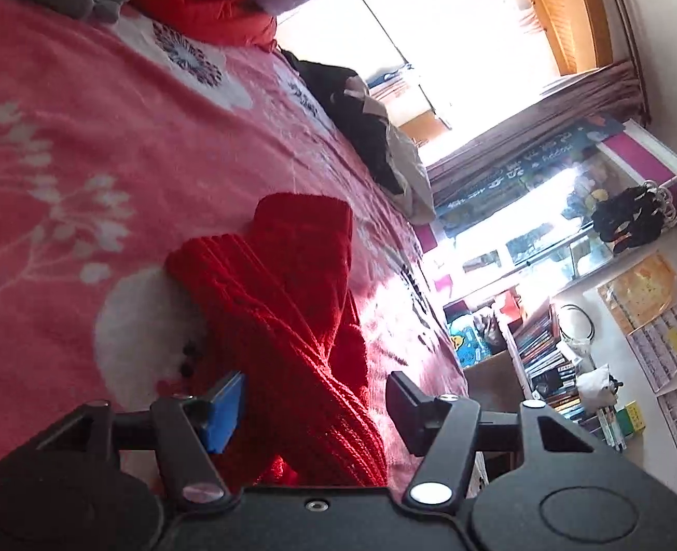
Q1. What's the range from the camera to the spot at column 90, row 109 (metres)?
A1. 0.200 m

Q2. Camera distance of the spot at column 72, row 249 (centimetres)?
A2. 16.0 cm

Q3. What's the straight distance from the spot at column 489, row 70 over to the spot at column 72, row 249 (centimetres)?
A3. 382.1 cm

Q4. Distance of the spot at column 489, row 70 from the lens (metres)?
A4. 3.075 m

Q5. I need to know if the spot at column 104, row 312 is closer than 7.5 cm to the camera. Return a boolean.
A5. False

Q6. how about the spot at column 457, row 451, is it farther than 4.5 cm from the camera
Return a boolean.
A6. True

